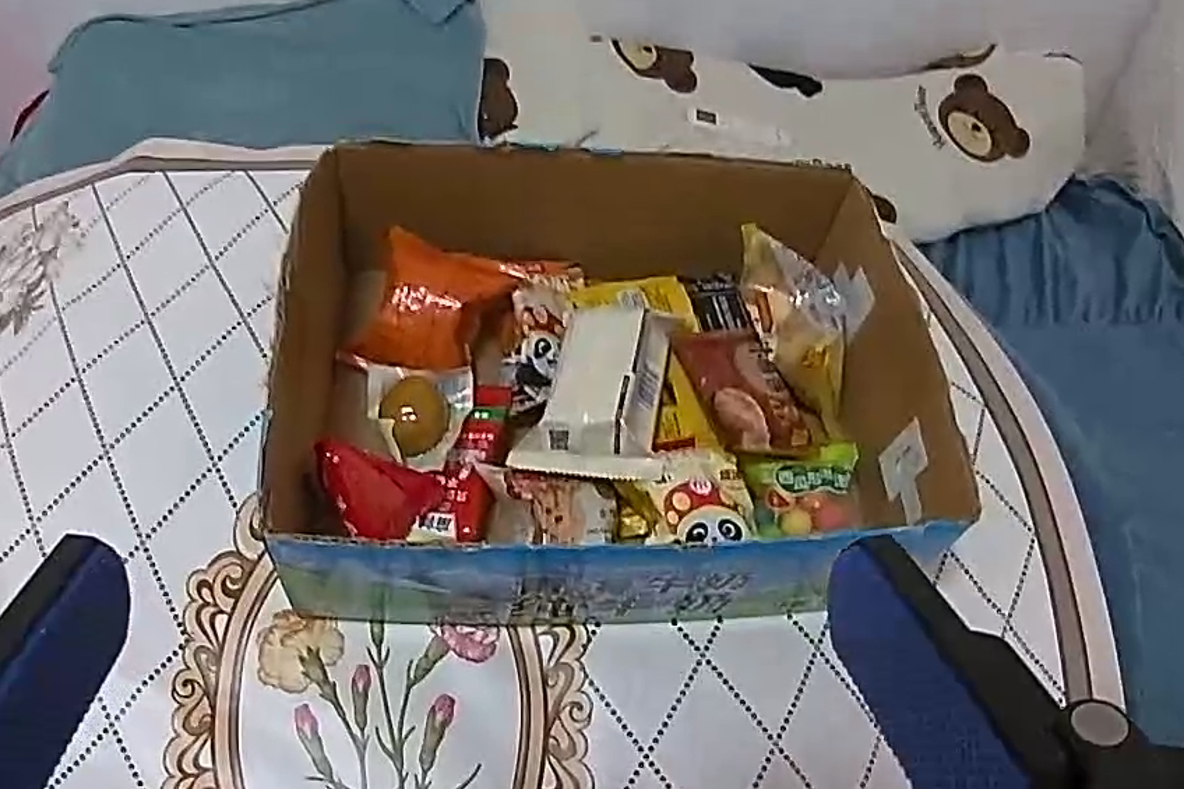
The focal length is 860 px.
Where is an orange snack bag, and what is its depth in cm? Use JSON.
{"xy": [433, 300], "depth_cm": 48.0}
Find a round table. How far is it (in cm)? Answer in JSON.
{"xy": [21, 405], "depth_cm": 47.1}
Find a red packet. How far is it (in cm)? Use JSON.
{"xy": [384, 492], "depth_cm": 41.4}
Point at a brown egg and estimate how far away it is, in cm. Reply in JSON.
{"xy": [412, 415], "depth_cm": 45.0}
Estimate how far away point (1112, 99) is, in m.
1.236
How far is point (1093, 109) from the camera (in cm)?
127.3
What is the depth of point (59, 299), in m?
0.536
